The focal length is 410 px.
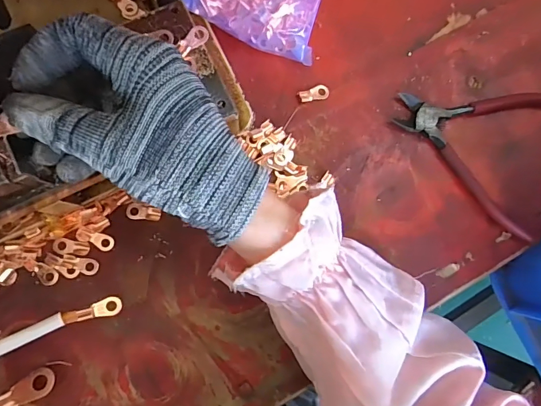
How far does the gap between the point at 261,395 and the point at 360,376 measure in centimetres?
11.5

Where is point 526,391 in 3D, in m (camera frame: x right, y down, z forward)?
(0.245, 0.180, 0.379)

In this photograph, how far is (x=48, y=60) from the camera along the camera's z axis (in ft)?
0.624

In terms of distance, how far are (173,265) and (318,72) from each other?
189 millimetres

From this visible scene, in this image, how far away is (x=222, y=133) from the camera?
18.8cm

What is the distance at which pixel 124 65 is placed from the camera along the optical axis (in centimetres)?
17.9

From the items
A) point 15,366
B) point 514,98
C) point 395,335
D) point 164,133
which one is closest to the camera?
point 164,133

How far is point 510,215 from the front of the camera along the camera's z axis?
32.0cm

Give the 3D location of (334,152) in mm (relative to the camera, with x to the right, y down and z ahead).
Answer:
(51, -40, 321)

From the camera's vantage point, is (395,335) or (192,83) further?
(395,335)

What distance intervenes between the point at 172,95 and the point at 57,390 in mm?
238

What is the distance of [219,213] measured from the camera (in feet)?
0.600

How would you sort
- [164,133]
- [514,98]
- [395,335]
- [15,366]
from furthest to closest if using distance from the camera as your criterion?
[514,98]
[15,366]
[395,335]
[164,133]

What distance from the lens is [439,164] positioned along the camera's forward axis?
1.058ft

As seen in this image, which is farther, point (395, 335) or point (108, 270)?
point (108, 270)

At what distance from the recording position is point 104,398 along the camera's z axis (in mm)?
291

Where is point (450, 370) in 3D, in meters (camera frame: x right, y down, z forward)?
(0.102, 0.095, 0.227)

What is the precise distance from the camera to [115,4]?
1.011ft

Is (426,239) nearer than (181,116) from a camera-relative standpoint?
No

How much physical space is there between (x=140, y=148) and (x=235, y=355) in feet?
0.610

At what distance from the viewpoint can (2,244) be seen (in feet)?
0.944

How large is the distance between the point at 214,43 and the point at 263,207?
0.575ft

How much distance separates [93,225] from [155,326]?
0.284ft
